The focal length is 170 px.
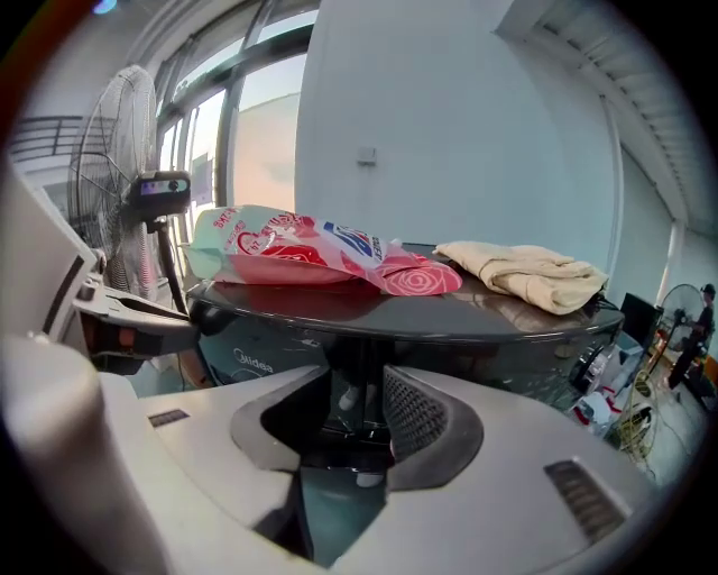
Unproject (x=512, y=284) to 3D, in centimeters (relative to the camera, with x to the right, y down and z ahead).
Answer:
(15.6, -0.1, 13.9)

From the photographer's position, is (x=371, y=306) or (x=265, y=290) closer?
(x=371, y=306)

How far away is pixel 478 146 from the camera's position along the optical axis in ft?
1.898

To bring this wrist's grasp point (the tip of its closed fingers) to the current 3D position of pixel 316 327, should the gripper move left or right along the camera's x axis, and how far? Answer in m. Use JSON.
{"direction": "left", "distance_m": 0.021}

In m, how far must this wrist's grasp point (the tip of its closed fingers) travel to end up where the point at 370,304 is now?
0.044

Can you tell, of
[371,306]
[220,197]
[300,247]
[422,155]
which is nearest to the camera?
[371,306]

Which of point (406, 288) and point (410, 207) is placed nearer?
point (406, 288)

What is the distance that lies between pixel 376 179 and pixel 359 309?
800 mm

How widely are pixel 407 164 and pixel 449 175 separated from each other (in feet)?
0.666

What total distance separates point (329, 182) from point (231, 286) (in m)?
0.791

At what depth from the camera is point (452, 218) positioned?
0.727 m

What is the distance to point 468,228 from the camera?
72.8cm

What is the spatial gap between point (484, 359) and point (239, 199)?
1.778 meters

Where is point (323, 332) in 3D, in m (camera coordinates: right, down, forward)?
(-0.023, 0.031, 0.106)

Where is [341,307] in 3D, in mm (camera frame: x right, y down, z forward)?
(-13, 15, 119)

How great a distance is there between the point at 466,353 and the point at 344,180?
0.863 m

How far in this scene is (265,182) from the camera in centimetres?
112.4

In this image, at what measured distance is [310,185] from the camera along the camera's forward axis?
0.773 m

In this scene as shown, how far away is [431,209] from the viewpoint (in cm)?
73.1

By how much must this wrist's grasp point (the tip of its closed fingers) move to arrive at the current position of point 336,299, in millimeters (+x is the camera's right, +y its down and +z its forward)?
(-11, -43, 19)

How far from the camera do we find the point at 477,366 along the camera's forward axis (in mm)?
99

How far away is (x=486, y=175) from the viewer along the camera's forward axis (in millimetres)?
623

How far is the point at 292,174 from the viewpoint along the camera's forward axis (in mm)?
1069

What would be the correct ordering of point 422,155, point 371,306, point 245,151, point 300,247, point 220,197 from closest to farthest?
point 371,306
point 300,247
point 422,155
point 245,151
point 220,197

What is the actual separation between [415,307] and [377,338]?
1.53 inches
